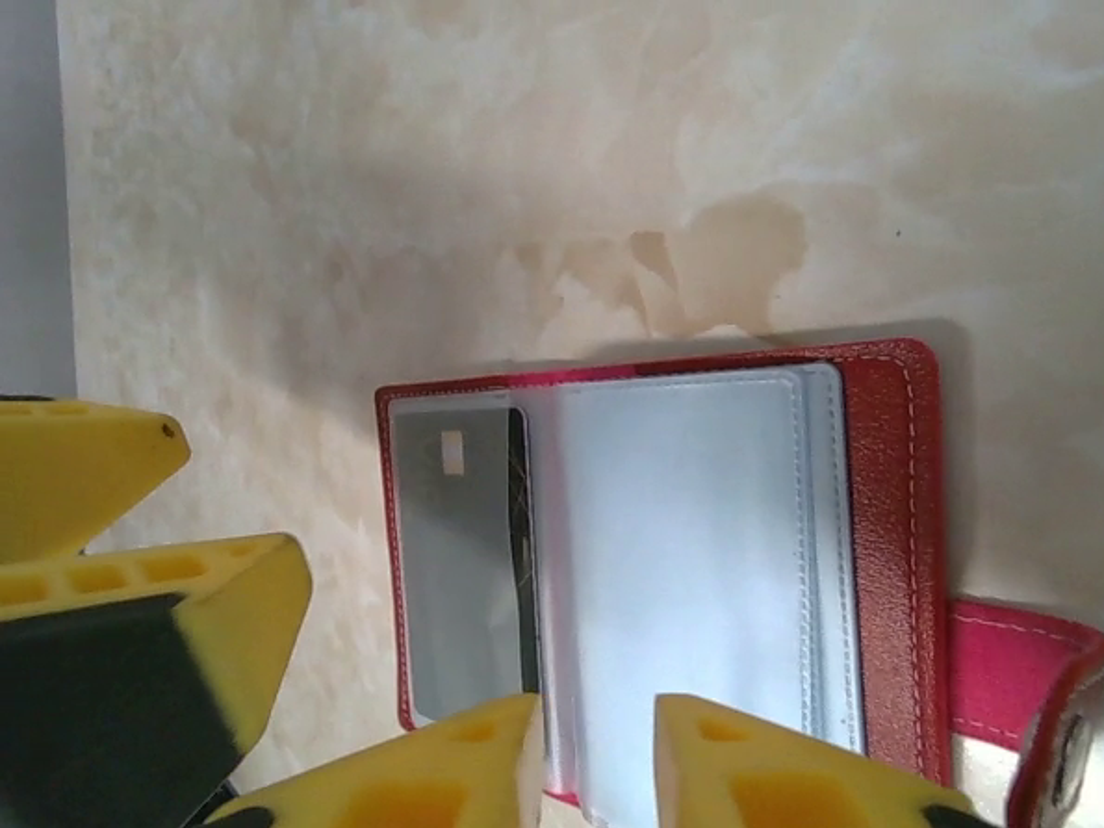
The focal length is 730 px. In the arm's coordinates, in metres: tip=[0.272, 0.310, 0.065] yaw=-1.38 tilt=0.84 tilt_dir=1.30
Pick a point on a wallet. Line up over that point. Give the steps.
Wallet: at (715, 528)
Going straight down, the gripper lands at: (794, 633)
Gap right in the picture ≈ -0.016 m
Gap up in the picture ≈ 0.016 m
Picture right, in the arm's axes = (cos(yaw), sin(yaw)) = (cos(-1.38), sin(-1.38)) = (0.190, -0.982)
Picture up, in the arm's axes = (-sin(yaw), cos(yaw)) = (0.982, 0.190)
Move = gap right * picture right + gap up * picture up = -0.016 * (0.190, -0.982) + 0.016 * (0.982, 0.190) = (0.013, 0.019) m
New position = tip + move = (0.272, 0.310) + (0.013, 0.019) = (0.285, 0.329) m
Distance to move = sqrt(0.013^2 + 0.019^2) = 0.023 m
Already lined up (within 0.02 m)? 0.023 >= 0.02, so no
